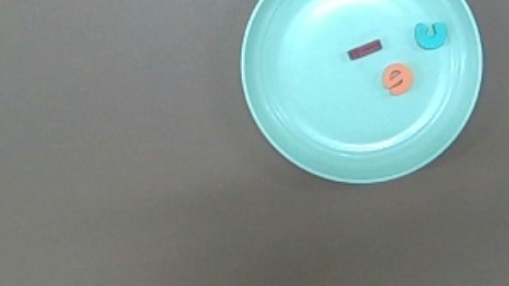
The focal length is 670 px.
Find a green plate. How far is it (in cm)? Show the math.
Position in the image: (357, 11)
Edge pixels: (242, 63), (482, 63)
Span in the image = 482 - 242 = 240 px
Real span ≈ 19.7 cm
Distance from the camera = focal length × real span / span in the image = 670 × 19.7 / 240 = 55.0 cm
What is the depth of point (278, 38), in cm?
55.9
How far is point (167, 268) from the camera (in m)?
0.59
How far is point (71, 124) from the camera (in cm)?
58.0
